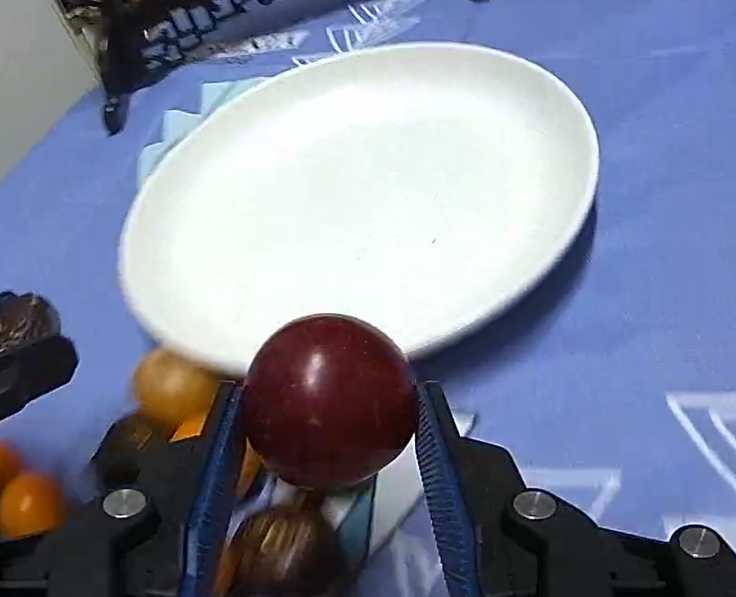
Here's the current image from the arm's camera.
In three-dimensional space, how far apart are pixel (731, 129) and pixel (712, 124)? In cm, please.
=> The estimated distance from pixel (712, 124) to pixel (731, 129) is 1.3cm.
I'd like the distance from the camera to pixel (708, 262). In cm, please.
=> From the lens, pixel (708, 262) is about 22.5cm away.
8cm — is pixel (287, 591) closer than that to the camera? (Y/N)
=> N
